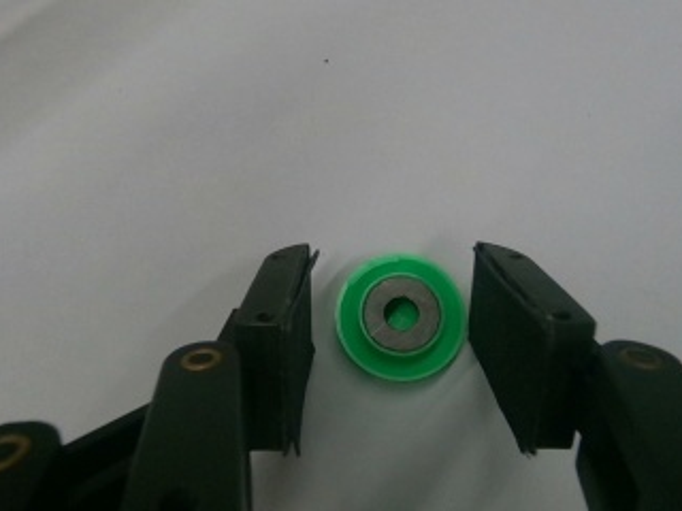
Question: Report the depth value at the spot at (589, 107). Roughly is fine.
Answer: 0.13 meters

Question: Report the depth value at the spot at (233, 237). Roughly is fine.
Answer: 0.12 meters

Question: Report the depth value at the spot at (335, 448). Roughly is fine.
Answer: 0.10 meters

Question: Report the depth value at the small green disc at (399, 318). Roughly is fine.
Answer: 0.11 meters

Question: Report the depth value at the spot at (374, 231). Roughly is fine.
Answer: 0.12 meters

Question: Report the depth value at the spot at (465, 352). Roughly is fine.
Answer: 0.11 meters

